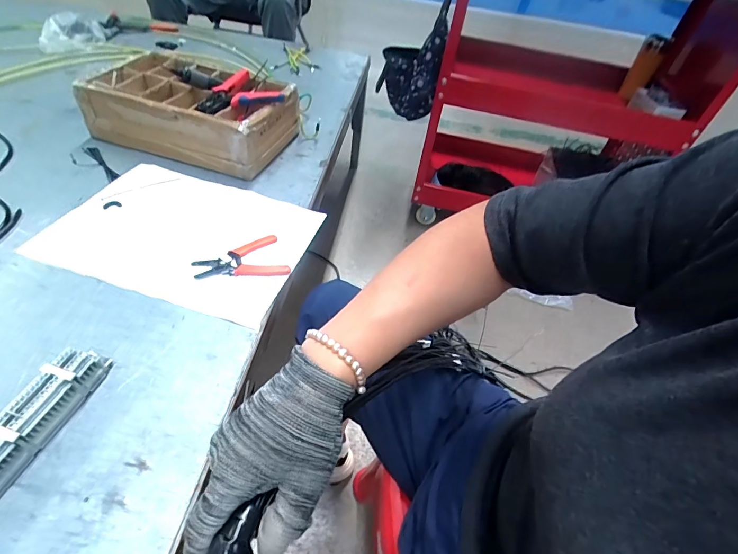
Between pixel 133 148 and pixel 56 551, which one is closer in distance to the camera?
pixel 56 551

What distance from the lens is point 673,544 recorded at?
16.1 cm

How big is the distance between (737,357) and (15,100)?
144.7cm

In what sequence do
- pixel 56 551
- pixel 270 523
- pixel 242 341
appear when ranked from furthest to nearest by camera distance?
1. pixel 242 341
2. pixel 56 551
3. pixel 270 523

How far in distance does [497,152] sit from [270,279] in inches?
57.70

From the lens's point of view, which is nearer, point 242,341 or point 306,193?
point 242,341

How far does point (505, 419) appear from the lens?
0.422 metres

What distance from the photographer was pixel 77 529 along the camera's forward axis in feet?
1.284

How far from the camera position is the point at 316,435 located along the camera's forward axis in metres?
0.249

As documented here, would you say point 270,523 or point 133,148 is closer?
point 270,523

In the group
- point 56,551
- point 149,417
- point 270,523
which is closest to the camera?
point 270,523

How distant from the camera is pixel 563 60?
1.766 metres

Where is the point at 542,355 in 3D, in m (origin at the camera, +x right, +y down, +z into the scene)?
(0.510, 0.231, 1.141)

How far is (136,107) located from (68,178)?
201 millimetres

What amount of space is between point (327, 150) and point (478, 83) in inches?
22.63

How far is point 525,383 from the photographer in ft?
3.513

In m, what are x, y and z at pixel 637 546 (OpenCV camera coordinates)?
(0.118, 0.118, 0.170)

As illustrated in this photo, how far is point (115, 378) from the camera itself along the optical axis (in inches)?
19.77

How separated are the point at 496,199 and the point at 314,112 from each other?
95.0cm

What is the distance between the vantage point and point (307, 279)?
1251 millimetres

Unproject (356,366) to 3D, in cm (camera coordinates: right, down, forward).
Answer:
(-0.9, 6.1, 26.7)

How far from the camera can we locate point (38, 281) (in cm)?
60.6

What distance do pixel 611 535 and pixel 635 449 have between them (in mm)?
40
